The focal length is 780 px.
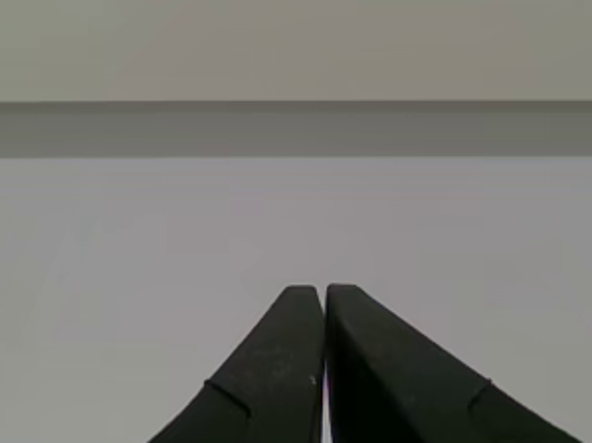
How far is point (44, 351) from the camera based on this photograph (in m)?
0.552

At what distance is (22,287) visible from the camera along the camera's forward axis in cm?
53.4

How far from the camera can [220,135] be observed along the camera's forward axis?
0.510 m

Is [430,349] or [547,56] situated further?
[547,56]

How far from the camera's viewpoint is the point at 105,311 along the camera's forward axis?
1.787ft

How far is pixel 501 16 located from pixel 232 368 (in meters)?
0.433

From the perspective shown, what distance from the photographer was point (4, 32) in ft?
1.457

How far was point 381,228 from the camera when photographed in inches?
21.21

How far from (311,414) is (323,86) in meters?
0.416

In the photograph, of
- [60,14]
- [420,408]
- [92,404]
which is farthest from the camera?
[92,404]

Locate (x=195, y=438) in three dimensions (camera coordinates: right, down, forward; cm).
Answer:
(-0.8, 1.8, 6.3)

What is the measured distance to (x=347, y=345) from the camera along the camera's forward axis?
86mm

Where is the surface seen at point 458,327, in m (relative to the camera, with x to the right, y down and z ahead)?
(0.116, 0.076, 0.570)

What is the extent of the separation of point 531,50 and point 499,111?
5.5 cm

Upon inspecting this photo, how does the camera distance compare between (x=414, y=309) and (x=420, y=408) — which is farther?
(x=414, y=309)

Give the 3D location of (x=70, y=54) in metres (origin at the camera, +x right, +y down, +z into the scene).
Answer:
(-0.135, -0.100, 0.452)

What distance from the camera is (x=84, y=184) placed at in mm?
514

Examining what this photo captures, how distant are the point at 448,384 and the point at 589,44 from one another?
449mm

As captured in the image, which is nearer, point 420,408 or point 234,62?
point 420,408

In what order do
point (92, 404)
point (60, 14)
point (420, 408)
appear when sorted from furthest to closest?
point (92, 404)
point (60, 14)
point (420, 408)

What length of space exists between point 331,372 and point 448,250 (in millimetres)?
468

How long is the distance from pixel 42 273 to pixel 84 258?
0.032 m

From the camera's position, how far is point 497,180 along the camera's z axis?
1.751ft
